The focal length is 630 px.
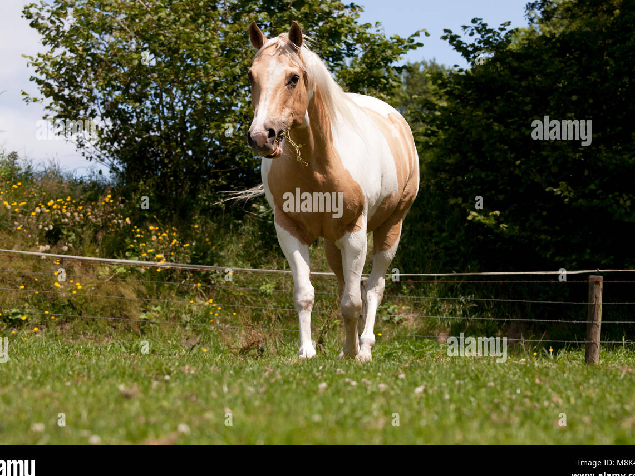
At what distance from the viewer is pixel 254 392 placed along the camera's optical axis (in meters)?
3.80

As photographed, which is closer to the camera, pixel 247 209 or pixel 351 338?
pixel 351 338

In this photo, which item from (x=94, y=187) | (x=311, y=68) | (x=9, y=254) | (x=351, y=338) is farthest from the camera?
(x=94, y=187)

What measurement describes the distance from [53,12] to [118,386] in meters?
10.4

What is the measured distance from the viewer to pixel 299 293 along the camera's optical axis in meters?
5.96

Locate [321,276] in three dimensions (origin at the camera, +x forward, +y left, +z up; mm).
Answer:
(11833, -83, -725)

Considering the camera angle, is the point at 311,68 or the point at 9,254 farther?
the point at 9,254

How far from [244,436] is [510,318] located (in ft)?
29.8

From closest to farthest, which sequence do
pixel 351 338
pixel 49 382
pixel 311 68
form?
pixel 49 382 → pixel 311 68 → pixel 351 338

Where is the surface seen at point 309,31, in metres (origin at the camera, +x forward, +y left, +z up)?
(12.19, 0.15, 4.01)

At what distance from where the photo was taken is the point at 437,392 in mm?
4040

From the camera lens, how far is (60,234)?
12.0m

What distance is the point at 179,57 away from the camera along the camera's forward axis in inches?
461

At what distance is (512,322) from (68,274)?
815 cm

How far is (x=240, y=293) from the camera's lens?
1175 cm

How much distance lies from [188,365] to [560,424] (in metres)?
3.01

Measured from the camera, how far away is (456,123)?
12.0 meters

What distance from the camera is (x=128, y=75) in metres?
12.3

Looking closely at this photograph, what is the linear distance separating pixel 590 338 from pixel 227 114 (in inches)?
286

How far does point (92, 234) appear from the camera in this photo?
1211 cm

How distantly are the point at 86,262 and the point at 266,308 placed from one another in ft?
11.6

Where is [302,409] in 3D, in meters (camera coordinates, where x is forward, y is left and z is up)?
(3.34, 0.08, -0.91)

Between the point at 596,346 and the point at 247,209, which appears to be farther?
the point at 247,209
